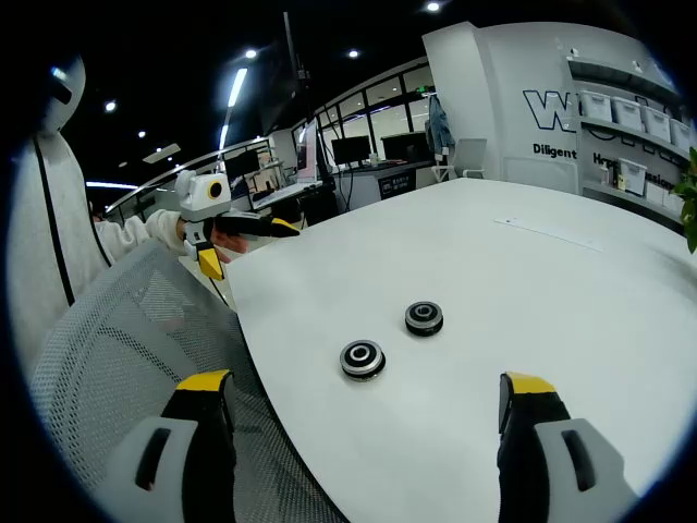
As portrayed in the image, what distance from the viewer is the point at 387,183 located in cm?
218.0

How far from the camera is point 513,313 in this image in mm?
238

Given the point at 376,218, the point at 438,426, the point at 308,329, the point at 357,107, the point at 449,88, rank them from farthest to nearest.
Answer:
the point at 357,107
the point at 449,88
the point at 376,218
the point at 308,329
the point at 438,426

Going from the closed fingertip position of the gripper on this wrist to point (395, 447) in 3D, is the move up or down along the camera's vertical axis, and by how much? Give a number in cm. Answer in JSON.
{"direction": "down", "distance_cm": 7.9}

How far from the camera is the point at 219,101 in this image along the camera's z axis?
2.656m

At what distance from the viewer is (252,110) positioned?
3.375 meters

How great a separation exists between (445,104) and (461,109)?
0.748ft

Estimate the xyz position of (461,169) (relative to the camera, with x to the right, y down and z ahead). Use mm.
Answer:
(1086, -1056, 2161)

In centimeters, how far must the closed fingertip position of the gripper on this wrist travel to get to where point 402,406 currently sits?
8.3

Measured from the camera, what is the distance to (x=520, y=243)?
394mm

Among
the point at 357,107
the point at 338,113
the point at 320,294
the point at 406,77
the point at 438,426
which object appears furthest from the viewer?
the point at 338,113

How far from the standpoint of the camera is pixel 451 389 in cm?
17.6

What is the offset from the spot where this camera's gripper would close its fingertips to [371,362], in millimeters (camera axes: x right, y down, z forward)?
(7, 29, 82)

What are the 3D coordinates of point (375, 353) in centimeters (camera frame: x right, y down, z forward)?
(1.5, 8.4, 21.5)

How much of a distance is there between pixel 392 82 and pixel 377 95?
451 mm

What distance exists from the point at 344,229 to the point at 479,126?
2.278 meters

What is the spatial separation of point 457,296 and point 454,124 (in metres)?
2.639

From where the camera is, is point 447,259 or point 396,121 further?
point 396,121

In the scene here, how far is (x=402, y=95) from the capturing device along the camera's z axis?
10.223ft

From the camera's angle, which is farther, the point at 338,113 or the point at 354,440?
the point at 338,113

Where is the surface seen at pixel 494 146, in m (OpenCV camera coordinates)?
(1.399, -1.257, 1.861)

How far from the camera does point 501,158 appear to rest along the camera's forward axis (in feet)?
6.146

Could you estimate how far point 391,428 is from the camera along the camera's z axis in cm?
15.6

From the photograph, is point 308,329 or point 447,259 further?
point 447,259

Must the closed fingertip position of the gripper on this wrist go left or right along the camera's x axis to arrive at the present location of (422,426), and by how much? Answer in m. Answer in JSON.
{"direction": "right", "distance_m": 0.046}

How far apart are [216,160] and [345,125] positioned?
3.283m

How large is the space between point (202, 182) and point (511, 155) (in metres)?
2.619
